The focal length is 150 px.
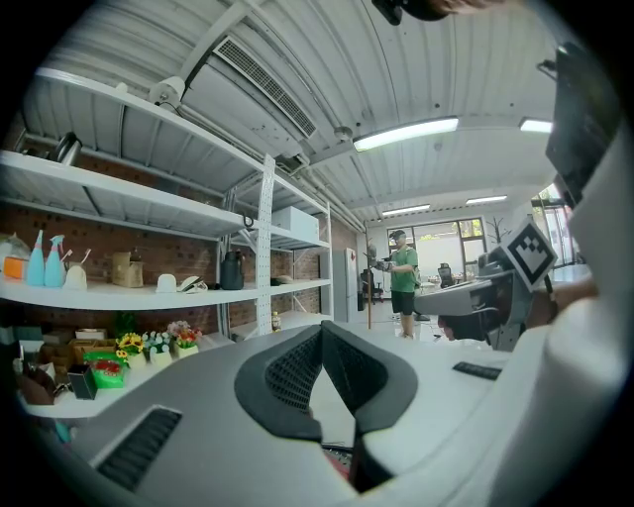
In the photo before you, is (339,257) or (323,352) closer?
(323,352)

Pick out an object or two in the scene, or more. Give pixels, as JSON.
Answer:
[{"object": "red vacuum cleaner", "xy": [338, 467]}]

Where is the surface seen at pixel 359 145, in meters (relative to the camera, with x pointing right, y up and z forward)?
(0.439, 1.193, 1.426)

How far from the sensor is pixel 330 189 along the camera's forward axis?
123.94 inches

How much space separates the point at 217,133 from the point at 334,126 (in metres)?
1.356

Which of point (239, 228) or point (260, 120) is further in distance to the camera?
point (260, 120)

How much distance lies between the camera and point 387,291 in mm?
4851

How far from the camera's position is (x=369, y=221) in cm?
542.5

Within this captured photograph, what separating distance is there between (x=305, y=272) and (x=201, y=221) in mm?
1880

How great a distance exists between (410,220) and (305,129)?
4.936m

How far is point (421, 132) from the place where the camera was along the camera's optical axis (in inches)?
44.43

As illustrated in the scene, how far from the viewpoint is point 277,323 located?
1059 mm

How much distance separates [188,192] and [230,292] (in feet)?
3.333

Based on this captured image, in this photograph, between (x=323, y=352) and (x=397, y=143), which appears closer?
(x=323, y=352)

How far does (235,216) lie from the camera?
741 millimetres

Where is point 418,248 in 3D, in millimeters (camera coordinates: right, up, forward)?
(3540, 161, 4803)

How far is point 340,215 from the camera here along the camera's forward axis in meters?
3.692

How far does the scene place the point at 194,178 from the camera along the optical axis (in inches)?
36.67
